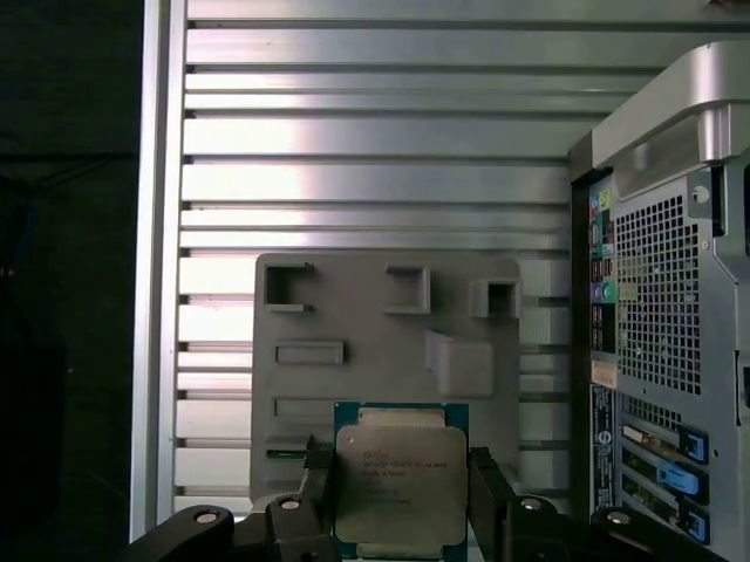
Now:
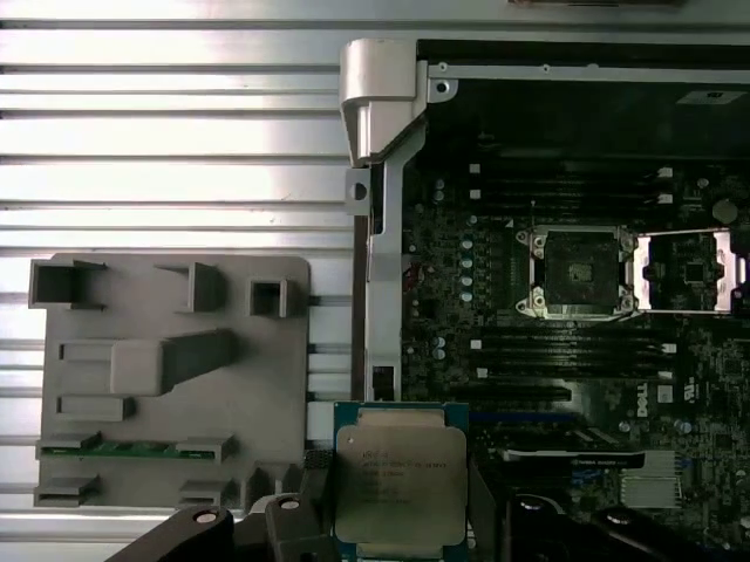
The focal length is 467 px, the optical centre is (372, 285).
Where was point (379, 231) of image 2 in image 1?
[719, 233]
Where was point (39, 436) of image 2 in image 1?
[249, 439]
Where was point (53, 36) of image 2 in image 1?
[253, 37]
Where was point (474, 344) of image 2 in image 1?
hidden
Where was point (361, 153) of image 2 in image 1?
[707, 156]
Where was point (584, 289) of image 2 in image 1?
out of view
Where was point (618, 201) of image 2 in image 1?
out of view
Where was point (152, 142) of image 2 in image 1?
[357, 142]
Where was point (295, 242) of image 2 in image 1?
[505, 244]
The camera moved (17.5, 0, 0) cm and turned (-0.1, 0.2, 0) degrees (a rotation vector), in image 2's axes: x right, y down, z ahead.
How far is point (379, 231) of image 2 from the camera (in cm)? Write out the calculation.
In image 1: (719, 233)
Lens distortion: small
With the camera's turn undone = (719, 233) rotated by (0.1, -0.2, 0) degrees = (717, 232)
Shift in x = 717 - 379 = 338 px
Pixels from centre = 717 - 372 = 345 px
Depth = (focal length * move right - pixels from centre * move ahead) / shift = (467 * 17.5 - 345 * 0) / 338 = (8172.5 - 0) / 338 = 8172.5 / 338 = 24.2 cm
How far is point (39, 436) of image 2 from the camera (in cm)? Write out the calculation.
In image 1: (249, 439)
Lens distortion: small
With the camera's turn undone = (249, 439) rotated by (0.1, -0.2, 0) degrees = (247, 438)
Shift in x = 247 - 39 = 208 px
Pixels from centre = 247 - 372 = -125 px
Depth = (focal length * move right - pixels from centre * move ahead) / shift = (467 * 17.5 - (-125) * 0) / 208 = (8172.5 - 0) / 208 = 8172.5 / 208 = 39.3 cm
